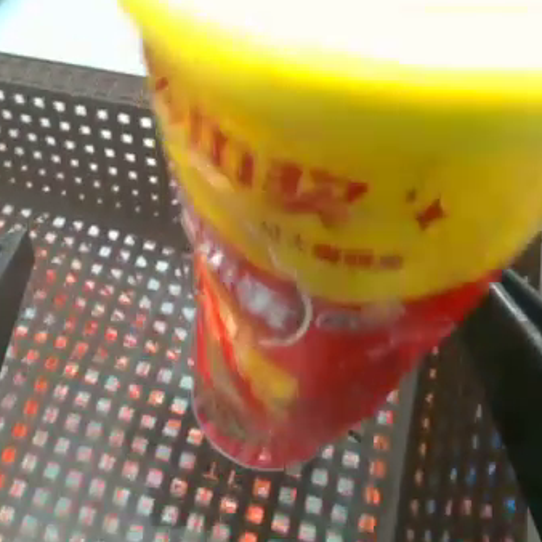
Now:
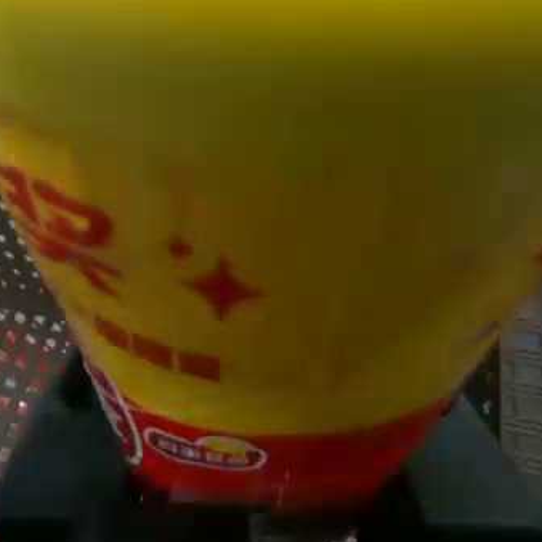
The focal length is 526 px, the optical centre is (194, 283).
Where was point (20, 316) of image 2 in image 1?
[75, 227]
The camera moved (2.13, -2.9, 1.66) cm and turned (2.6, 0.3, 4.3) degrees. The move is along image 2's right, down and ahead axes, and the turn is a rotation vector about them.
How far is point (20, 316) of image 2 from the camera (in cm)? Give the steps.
In image 1: (75, 227)
Lens distortion: small
Corrected for the turn = (75, 227) rotated by (-2.6, -0.3, -4.3) degrees = (70, 260)
Disparity in y = 260 − 316 = -56 px
Pixels from centre = 260 − 283 = -23 px
Depth = (focal length × move down − pixels from centre × move ahead) / disparity = (526 × (-2.9) − (-23) × 1.66) / (-56) = (-1525.4 − (-38.18)) / (-56) = -1487.22 / (-56) = 26.6 cm
